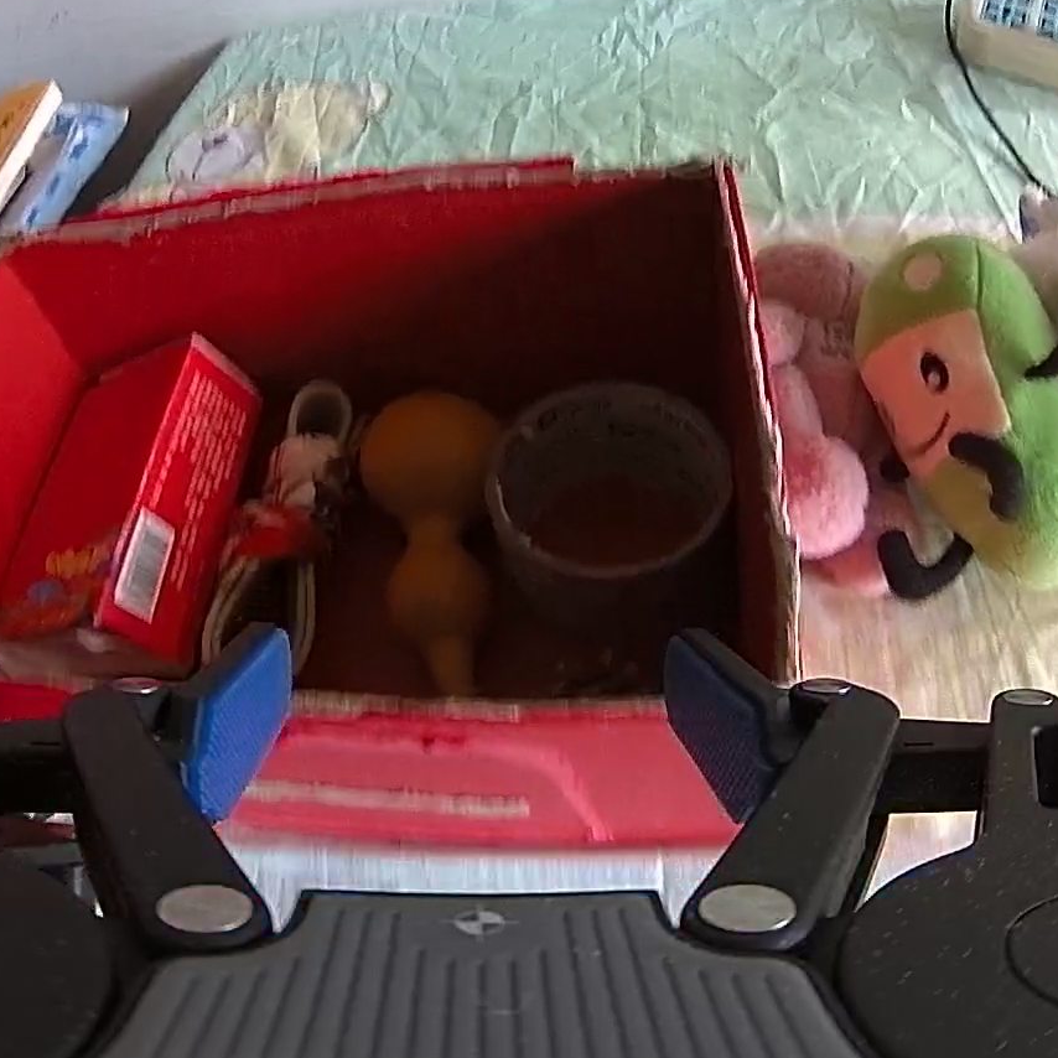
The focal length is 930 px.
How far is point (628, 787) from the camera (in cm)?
22.5
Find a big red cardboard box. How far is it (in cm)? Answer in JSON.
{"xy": [503, 289], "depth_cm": 35.0}
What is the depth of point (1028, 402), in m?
0.267
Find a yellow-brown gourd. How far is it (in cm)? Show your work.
Pixel: (428, 445)
Opposite edges: (418, 647), (431, 393)
Size in pixels = √((431 − 418)² + (647 − 393)²) = 254 px
Real size ≈ 9.5 cm
Depth = focal length × real size / size in pixels = 930 × 9.5 / 254 = 34.8 cm
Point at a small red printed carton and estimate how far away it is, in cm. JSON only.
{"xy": [110, 574], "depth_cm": 30.3}
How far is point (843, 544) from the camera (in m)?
0.296
